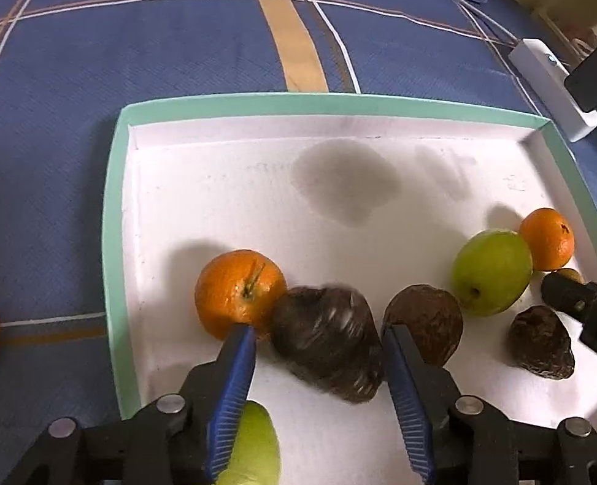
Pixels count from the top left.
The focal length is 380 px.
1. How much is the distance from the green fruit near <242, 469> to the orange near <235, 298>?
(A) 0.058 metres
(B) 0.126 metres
A
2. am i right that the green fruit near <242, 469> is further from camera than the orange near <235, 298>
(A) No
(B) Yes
A
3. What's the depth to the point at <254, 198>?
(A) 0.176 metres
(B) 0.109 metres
A
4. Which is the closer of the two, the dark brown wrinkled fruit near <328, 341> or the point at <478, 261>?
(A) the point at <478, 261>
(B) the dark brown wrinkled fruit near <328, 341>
B
